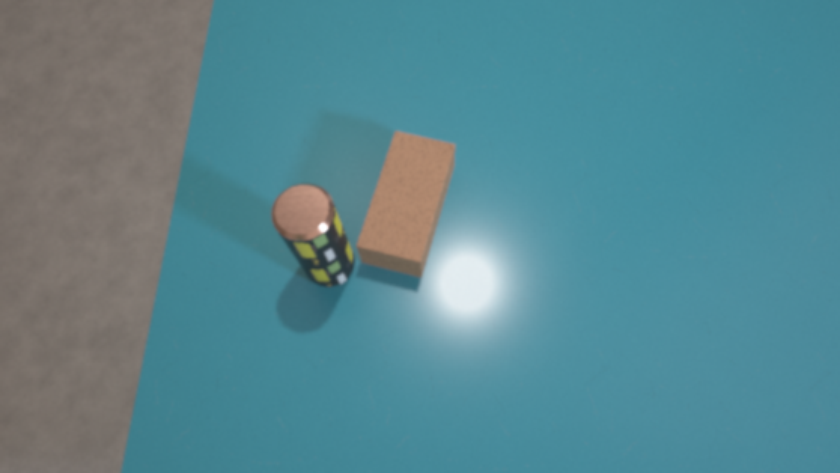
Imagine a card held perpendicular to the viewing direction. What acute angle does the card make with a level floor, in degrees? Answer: 23 deg
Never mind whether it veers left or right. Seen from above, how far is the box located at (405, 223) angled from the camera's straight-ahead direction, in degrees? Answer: 20 deg
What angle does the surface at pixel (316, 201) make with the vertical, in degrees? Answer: 89 deg
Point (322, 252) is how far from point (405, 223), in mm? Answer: 97 mm
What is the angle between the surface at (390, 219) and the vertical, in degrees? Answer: 90 deg
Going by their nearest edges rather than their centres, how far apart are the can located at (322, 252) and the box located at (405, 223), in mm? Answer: 7 mm
